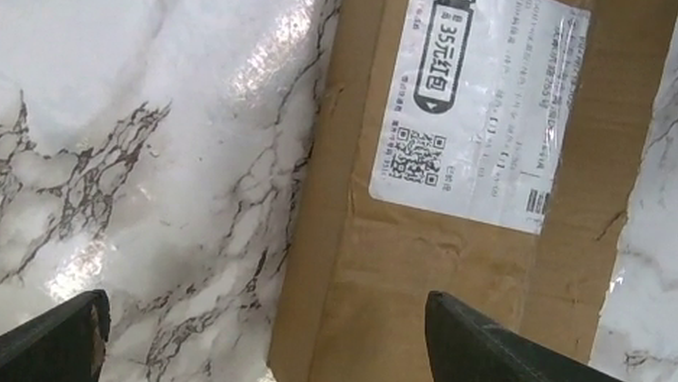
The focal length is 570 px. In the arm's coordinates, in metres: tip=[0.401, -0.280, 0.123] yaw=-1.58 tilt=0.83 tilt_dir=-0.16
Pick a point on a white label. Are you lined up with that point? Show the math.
White label: at (492, 49)
Spot straight below the gripper: (236, 264)
Gap right in the picture ≈ 0.077 m
Gap up in the picture ≈ 0.075 m
Picture right, in the arm's axes = (cos(yaw), sin(yaw)) = (cos(-1.58), sin(-1.58)) = (-0.009, -1.000)
Picture up, in the arm's axes = (-sin(yaw), cos(yaw)) = (1.000, -0.009)
Move = gap right · picture right + gap up · picture up = 0.077 · (-0.009, -1.000) + 0.075 · (1.000, -0.009) = (0.074, -0.078) m
Goal = tip + move = (0.401, -0.280) + (0.074, -0.078) = (0.475, -0.358) m
Distance to move = √(0.074² + (-0.078)²) = 0.108 m
Lined up (within 0.02 m)? 0.108 ≥ 0.02, so no
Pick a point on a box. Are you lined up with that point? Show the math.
Box: at (347, 356)
Spot straight below the gripper: (236, 264)
Gap right in the picture ≈ 0.030 m
Gap up in the picture ≈ -0.023 m
Picture right, in the arm's axes = (cos(yaw), sin(yaw)) = (cos(-1.58), sin(-1.58)) = (-0.009, -1.000)
Picture up, in the arm's axes = (-sin(yaw), cos(yaw)) = (1.000, -0.009)
Move = gap right · picture right + gap up · picture up = 0.030 · (-0.009, -1.000) + (-0.023) · (1.000, -0.009) = (-0.023, -0.030) m
Goal = tip + move = (0.401, -0.280) + (-0.023, -0.030) = (0.378, -0.310) m
Distance to move = √((-0.023)² + (-0.030)²) = 0.038 m
Lined up (within 0.02 m)? 0.038 ≥ 0.02, so no
